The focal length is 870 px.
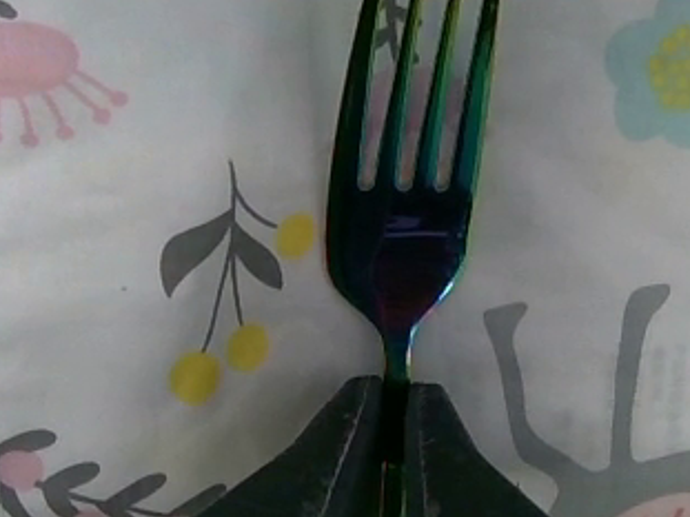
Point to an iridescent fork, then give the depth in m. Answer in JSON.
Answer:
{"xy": [402, 238], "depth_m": 0.135}

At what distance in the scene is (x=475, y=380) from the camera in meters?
0.147

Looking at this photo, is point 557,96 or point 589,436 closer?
point 557,96

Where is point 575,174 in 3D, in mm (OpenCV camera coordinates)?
(37, -14, 138)

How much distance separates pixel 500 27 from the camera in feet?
0.425

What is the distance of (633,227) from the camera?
142mm

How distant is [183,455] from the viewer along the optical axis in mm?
144

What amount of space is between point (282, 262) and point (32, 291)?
0.121 ft

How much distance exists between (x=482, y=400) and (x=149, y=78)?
0.074 m

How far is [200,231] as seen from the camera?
0.133 meters

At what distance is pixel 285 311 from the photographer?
139mm

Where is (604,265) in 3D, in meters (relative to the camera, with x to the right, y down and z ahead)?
(0.044, 0.001, 0.144)

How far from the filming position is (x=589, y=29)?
131mm

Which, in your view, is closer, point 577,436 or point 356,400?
point 356,400

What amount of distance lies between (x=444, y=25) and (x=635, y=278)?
55 mm

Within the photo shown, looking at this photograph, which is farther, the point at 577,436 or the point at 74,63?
the point at 577,436

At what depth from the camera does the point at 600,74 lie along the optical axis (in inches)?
5.26

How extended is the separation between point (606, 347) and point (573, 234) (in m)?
0.023
